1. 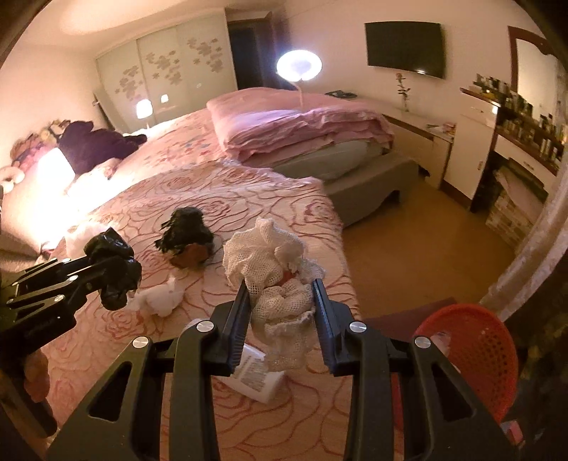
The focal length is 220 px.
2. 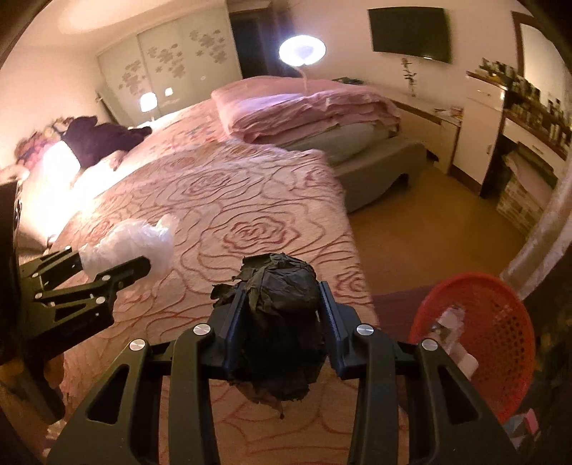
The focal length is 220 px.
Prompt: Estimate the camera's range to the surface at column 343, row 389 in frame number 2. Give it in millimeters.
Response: 122 mm

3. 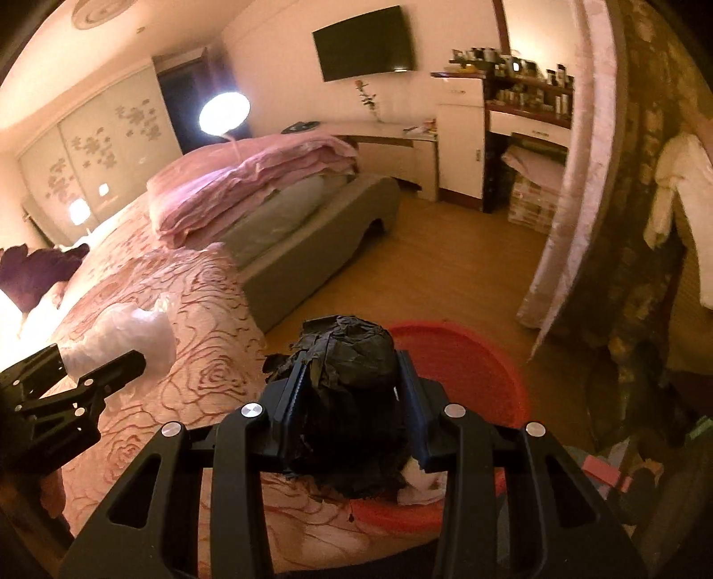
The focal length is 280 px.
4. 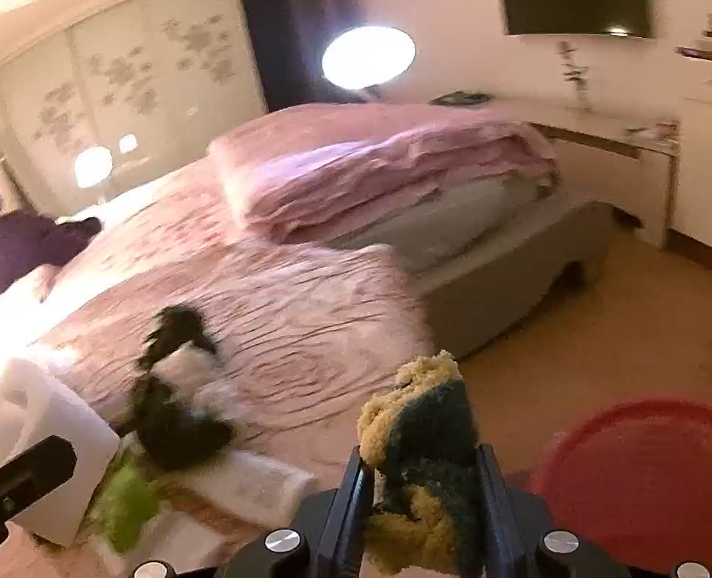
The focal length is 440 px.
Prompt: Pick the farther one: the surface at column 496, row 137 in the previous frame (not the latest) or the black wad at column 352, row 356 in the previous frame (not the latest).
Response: the surface at column 496, row 137 in the previous frame (not the latest)

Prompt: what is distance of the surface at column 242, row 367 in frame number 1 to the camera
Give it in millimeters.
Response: 148 mm

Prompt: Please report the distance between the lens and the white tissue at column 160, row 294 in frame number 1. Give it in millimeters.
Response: 202 mm

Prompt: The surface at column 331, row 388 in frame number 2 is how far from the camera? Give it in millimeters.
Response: 125 mm

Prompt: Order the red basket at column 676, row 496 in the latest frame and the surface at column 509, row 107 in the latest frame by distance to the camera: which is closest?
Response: the red basket at column 676, row 496 in the latest frame

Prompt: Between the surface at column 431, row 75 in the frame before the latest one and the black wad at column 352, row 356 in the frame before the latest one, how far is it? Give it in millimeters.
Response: 1510 mm

